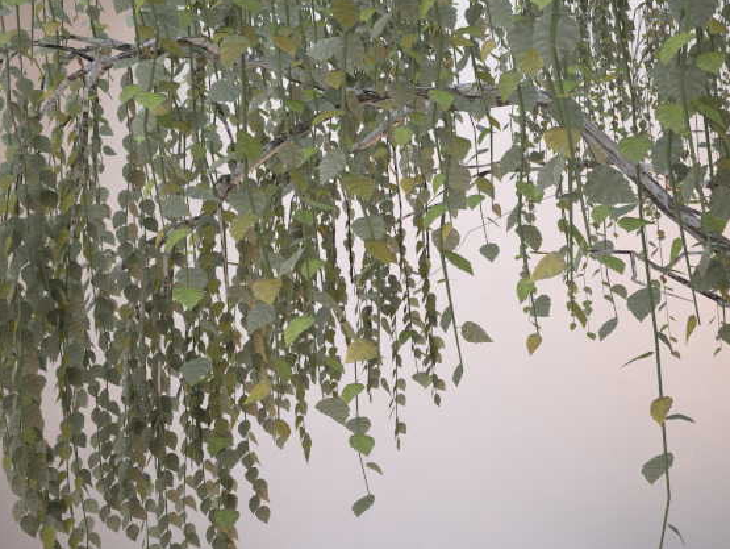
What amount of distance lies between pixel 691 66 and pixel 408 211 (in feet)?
12.2

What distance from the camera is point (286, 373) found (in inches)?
45.7

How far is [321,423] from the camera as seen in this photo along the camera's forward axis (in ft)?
14.6

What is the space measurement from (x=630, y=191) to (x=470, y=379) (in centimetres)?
374

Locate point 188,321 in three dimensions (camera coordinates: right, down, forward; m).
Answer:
(-0.22, 0.07, 1.69)

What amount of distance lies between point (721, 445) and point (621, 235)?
866 mm

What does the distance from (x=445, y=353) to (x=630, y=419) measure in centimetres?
74

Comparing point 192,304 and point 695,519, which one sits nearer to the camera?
point 192,304

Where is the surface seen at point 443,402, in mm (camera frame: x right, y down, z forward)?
(281, 473, 4262)

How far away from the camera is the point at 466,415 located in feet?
13.9

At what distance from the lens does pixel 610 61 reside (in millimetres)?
2155

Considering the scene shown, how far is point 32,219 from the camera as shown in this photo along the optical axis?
132 cm

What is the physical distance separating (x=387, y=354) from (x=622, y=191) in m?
3.84

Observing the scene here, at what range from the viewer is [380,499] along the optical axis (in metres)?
4.33

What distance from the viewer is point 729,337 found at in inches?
32.1

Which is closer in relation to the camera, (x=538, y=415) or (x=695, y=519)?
(x=695, y=519)

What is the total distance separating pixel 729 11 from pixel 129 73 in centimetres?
93

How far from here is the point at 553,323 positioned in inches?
162

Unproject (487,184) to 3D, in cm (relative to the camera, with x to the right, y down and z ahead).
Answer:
(13, -10, 126)

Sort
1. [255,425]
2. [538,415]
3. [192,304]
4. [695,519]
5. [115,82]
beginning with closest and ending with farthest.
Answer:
[192,304] → [695,519] → [538,415] → [255,425] → [115,82]

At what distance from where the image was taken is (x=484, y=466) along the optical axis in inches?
165

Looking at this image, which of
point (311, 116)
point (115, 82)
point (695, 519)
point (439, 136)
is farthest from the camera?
point (115, 82)

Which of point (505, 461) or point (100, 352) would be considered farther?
point (100, 352)
